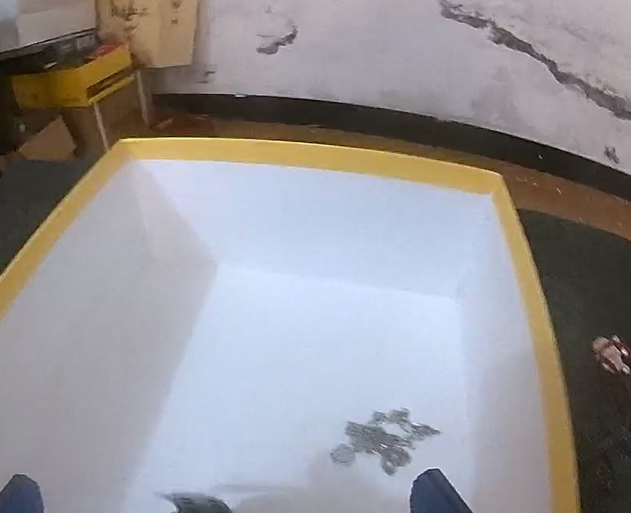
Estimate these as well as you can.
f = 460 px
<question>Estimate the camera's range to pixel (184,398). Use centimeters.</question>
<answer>25.0cm</answer>
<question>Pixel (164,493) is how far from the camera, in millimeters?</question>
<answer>204mm</answer>
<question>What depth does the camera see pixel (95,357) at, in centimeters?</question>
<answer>25.1cm</answer>
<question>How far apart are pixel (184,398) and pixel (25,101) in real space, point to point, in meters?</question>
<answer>1.244m</answer>
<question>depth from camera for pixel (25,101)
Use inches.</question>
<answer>43.0in</answer>
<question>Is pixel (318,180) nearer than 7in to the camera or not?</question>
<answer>No</answer>
